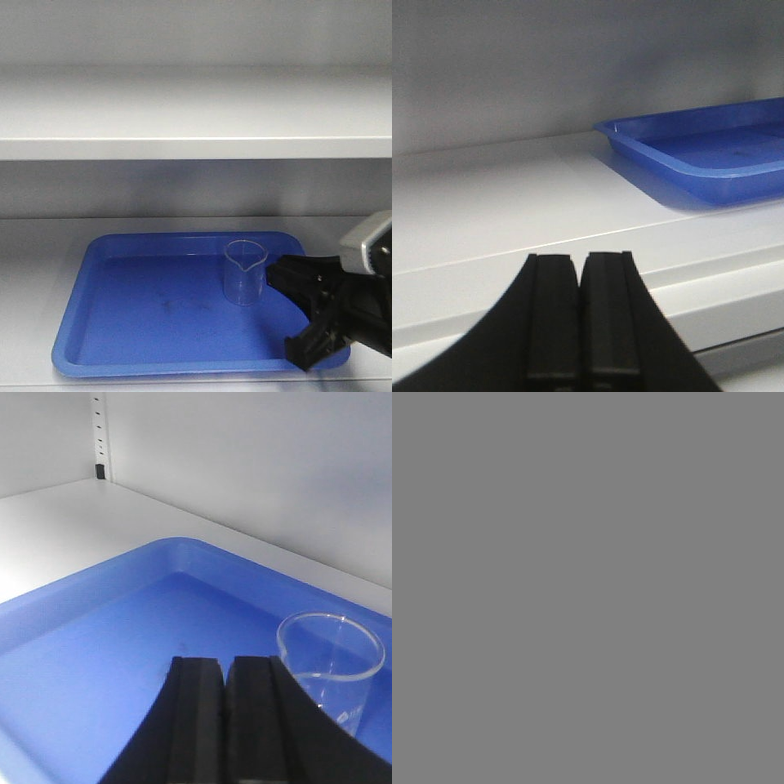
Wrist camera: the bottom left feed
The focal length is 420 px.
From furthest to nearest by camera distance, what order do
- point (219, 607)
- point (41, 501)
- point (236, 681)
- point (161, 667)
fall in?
point (41, 501) → point (219, 607) → point (161, 667) → point (236, 681)

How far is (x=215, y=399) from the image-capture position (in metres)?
0.514

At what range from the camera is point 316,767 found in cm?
6.5

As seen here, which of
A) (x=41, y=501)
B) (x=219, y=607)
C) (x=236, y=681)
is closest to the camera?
(x=236, y=681)

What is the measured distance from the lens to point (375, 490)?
41.9 cm

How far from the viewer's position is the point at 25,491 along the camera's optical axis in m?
0.639

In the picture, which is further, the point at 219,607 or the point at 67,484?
the point at 67,484

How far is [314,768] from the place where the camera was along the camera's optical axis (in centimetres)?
6.5

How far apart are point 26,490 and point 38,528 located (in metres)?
0.128

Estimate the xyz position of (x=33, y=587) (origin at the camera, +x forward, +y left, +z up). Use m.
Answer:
(0.407, 0.150, 0.001)

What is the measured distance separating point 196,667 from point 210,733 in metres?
0.025

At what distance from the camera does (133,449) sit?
66.0 cm

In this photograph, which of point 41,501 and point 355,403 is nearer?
point 355,403

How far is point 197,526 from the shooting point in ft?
1.806

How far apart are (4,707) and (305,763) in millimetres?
268

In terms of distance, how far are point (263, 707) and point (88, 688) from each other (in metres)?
0.237

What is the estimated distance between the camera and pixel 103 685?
305mm

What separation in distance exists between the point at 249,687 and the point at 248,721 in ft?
0.039

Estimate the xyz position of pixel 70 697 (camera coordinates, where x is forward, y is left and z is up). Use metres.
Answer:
(0.295, 0.084, -0.074)

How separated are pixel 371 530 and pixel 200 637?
0.741ft

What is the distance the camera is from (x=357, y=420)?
406 mm

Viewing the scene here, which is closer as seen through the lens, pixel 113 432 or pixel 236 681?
pixel 236 681

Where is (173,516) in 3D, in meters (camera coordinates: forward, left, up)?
(0.584, 0.031, 0.099)
